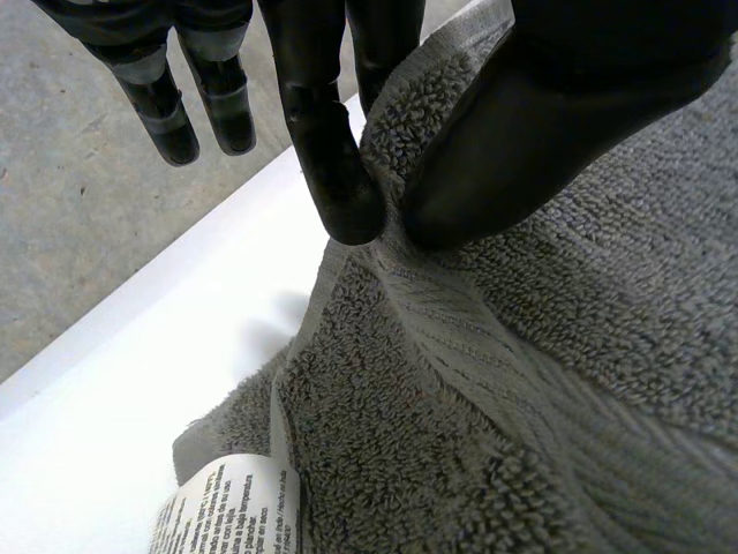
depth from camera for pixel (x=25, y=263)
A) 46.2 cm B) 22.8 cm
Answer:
A) 46.2 cm
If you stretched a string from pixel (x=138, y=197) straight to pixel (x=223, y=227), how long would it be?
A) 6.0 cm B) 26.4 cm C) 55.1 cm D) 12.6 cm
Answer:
D) 12.6 cm
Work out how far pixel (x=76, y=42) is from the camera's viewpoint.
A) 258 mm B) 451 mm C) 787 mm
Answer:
B) 451 mm
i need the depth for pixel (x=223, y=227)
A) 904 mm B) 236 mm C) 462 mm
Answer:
C) 462 mm
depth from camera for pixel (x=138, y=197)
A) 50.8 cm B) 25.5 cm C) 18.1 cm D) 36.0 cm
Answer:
A) 50.8 cm
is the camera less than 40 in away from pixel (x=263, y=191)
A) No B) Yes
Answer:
B) Yes
